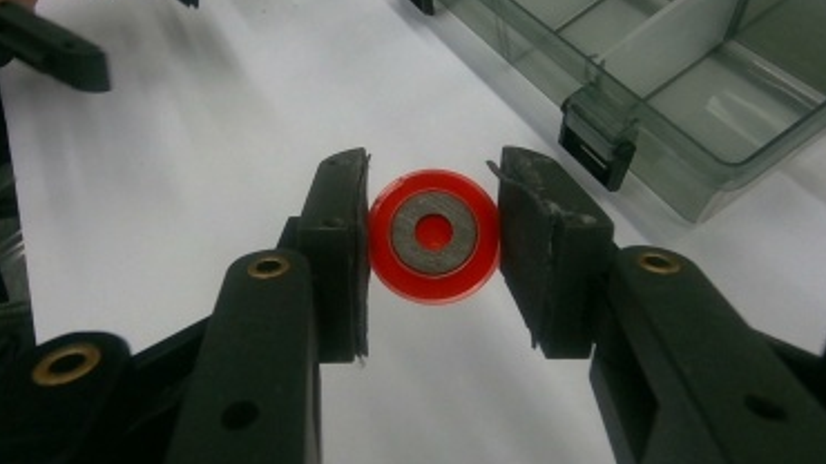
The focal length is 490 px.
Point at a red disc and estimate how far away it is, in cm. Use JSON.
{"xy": [434, 213], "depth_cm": 9.4}
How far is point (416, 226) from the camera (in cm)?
9.4
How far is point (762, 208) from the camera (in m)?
0.152
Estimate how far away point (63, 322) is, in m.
0.214
